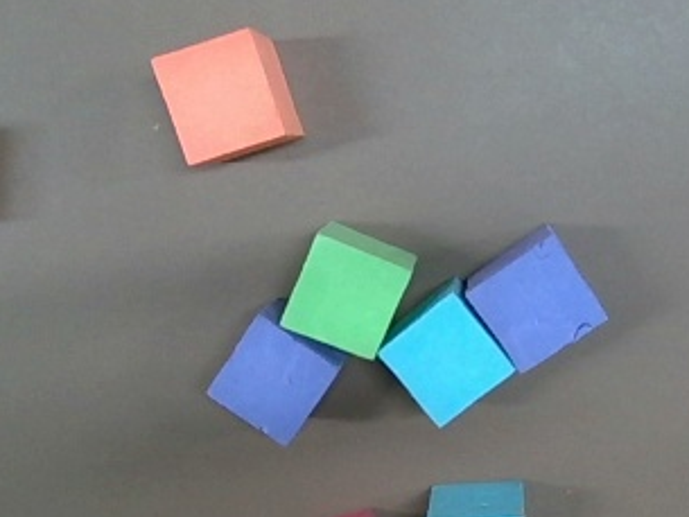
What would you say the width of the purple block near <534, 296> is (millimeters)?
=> About 60 millimeters.
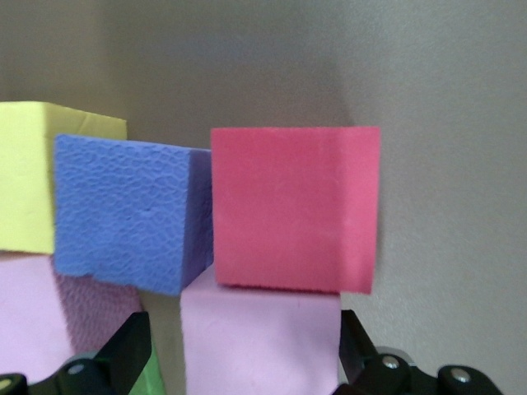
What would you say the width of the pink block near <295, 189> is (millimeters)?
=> About 57 millimeters.
